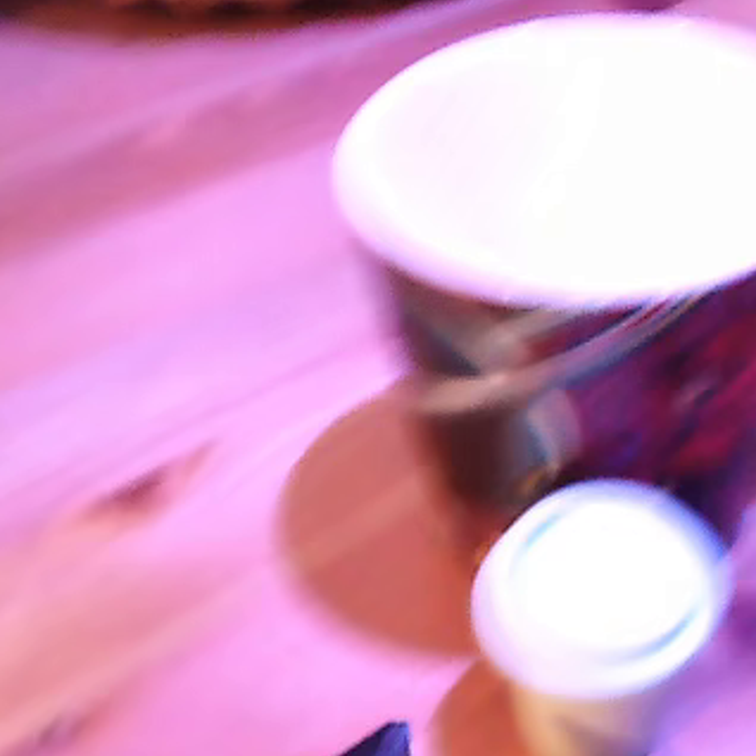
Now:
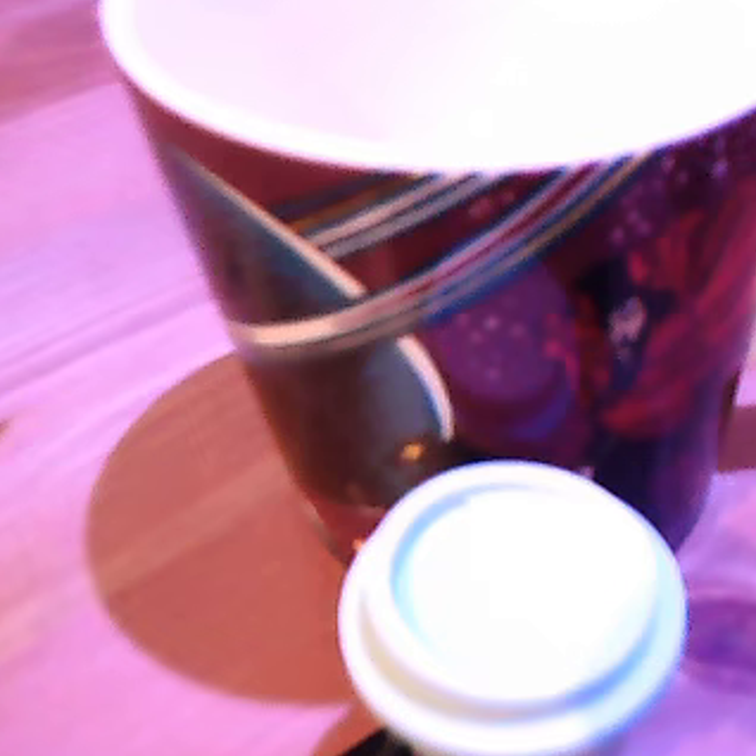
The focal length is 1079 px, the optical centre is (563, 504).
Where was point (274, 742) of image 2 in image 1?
[422, 685]
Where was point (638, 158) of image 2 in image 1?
[705, 286]
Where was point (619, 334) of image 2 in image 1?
[682, 403]
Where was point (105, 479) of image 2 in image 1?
[288, 489]
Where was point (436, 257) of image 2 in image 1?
[561, 352]
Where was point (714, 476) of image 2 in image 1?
[749, 501]
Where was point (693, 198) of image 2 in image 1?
[735, 316]
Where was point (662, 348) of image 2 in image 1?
[711, 413]
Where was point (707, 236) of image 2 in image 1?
[745, 338]
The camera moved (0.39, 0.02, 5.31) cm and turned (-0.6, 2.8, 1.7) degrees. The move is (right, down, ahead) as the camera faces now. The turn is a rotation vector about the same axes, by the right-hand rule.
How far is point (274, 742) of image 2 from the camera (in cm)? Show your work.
Same point in image 1: (422, 685)
Lens distortion: small
Corrected for the turn = (422, 685) rotated by (0.6, -2.8, -1.7) degrees = (374, 680)
Shift in x = 374 - 274 = 100 px
Pixels from centre = 374 - 563 = -189 px
Depth = (focal length × move right - pixels from centre × move ahead) / shift = (1079 × 0.39 - (-189) × 5.31) / 100 = (420.81 - (-1003.59)) / 100 = 1424.4 / 100 = 14.2 cm
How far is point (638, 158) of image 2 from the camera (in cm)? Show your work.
Same point in image 1: (705, 286)
Lens distortion: small
Corrected for the turn = (705, 286) rotated by (0.6, -2.8, -1.7) degrees = (645, 272)
Shift in y = 272 - 158 = 114 px
Pixels from centre = 272 - 504 = -232 px
Depth = (focal length × move down - pixels from centre × move ahead) / shift = (1079 × 0.02 - (-232) × 5.31) / 114 = (21.58 - (-1231.92)) / 114 = 1253.5 / 114 = 11.0 cm
